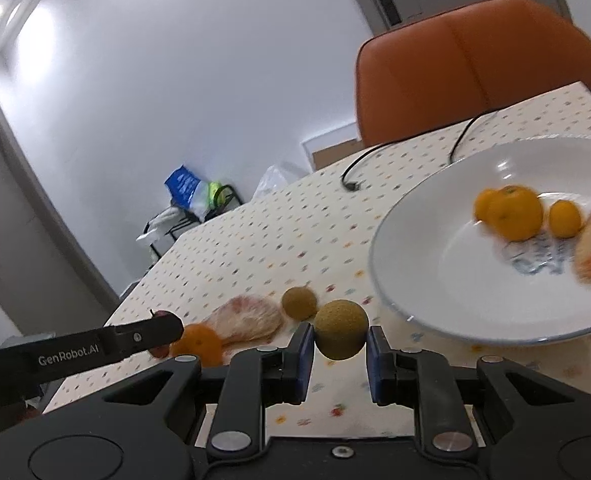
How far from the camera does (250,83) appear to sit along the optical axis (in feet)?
5.53

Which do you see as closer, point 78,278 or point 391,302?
point 391,302

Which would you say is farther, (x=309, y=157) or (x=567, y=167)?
(x=309, y=157)

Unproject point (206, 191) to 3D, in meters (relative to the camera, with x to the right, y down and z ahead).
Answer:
(-0.475, -0.257, 1.953)

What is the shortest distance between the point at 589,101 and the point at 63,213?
2.94m

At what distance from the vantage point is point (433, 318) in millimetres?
172

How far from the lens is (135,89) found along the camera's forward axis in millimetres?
1857

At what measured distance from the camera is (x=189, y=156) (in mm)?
1997

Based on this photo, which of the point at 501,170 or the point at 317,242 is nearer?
the point at 501,170

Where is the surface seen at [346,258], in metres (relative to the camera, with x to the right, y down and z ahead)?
(0.042, 0.015, 0.314)

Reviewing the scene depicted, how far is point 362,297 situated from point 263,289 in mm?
116

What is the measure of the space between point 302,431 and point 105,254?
9.366ft

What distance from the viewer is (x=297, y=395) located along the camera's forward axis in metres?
0.10

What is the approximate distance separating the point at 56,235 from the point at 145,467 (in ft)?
9.50

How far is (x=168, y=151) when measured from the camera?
79.32 inches

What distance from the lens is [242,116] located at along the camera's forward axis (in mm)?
1789

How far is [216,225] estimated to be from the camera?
1.952ft

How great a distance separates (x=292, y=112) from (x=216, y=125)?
41.7 centimetres

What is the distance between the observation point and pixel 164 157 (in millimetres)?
2044

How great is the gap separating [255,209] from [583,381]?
486 millimetres

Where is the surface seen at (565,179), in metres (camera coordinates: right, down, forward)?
(0.194, -0.045, 0.220)

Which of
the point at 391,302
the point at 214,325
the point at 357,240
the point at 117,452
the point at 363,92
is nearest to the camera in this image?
the point at 117,452

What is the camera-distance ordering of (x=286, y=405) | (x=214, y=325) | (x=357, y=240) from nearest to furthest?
(x=286, y=405), (x=214, y=325), (x=357, y=240)
